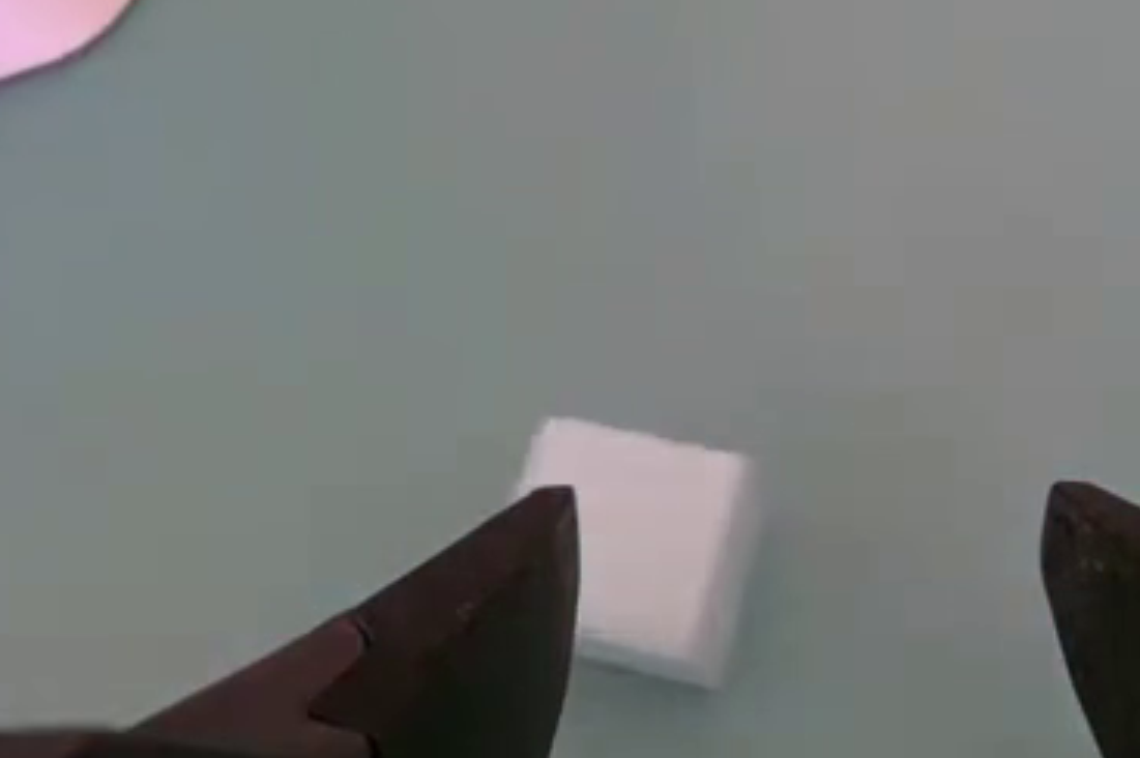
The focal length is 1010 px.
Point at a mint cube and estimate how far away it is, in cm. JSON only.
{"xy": [638, 551], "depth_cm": 14.0}
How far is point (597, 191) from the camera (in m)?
0.199
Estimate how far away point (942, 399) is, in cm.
17.1
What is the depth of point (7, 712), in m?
0.170
